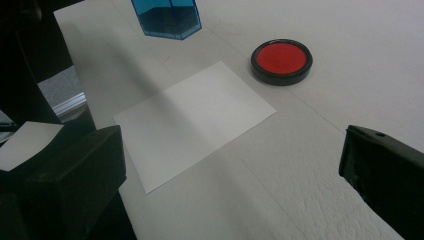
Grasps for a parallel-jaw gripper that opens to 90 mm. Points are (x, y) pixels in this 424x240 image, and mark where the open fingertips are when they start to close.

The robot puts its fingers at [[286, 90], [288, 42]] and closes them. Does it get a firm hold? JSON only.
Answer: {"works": true}

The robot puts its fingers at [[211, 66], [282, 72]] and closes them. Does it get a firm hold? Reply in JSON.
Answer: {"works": false, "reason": "finger_hits_object"}

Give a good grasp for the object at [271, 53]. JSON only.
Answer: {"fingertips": [[242, 61], [320, 68]]}

